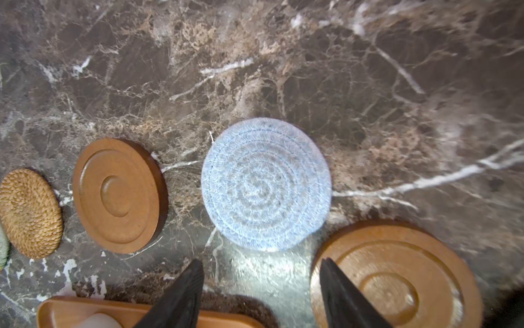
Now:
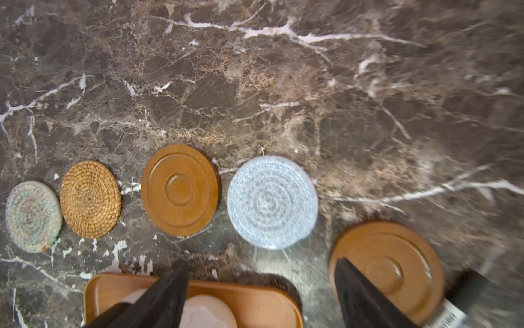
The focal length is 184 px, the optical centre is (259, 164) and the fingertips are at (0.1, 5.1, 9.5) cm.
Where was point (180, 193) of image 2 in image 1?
[119, 200]
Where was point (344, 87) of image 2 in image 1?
[315, 26]
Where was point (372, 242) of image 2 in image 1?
[368, 253]
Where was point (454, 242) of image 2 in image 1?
[499, 249]
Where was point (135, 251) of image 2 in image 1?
[86, 270]
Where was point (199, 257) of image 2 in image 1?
[153, 276]
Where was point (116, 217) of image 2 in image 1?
[58, 233]
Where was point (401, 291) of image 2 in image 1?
[413, 320]
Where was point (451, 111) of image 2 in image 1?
[494, 37]
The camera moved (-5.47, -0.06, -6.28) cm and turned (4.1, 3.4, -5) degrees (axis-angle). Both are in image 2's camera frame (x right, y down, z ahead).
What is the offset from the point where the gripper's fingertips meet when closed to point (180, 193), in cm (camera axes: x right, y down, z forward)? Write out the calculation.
Same point in image 1: (119, 200)
Lens distortion: small
Corrected for the turn = (119, 200) rotated by (-4.1, -3.4, 5) degrees = (95, 202)
Shift in x = 95 − 180 = -85 px
Pixels from centre = 95 − 259 = -164 px
Depth = (focal length × move right − pixels from centre × move ahead) / shift = (184 × (-5.47) − (-164) × (-6.28)) / (-85) = (-1006.48 − 1029.92) / (-85) = -2036.4 / (-85) = 24.0 cm
Right of the camera ≈ -10.3 cm
Down from the camera ≈ 3.5 cm
Offset = (right, down, depth) − fingertips = (-10.3, 3.5, 24.0) − (0.1, 5.1, 9.5) = (-10.4, -1.6, 14.5) cm
Between the fingers? no
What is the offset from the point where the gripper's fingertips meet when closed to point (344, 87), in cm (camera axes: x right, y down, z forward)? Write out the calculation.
Same point in image 1: (315, 26)
Lens distortion: small
Corrected for the turn = (315, 26) rotated by (-4.1, -3.4, 5) degrees = (311, 52)
Shift in y = 52 − 87 = -35 px
Pixels from centre = 52 − 164 = -112 px
Depth = (focal length × move down − pixels from centre × move ahead) / shift = (184 × (-0.06) − (-112) × (-6.28)) / (-35) = (-11.04 − 703.36) / (-35) = -714.4 / (-35) = 20.4 cm
Right of the camera ≈ 9.4 cm
Down from the camera ≈ -8.0 cm
Offset = (right, down, depth) − fingertips = (9.4, -8.0, 20.4) − (0.1, 5.1, 9.5) = (9.3, -13.1, 10.9) cm
Between the fingers? no
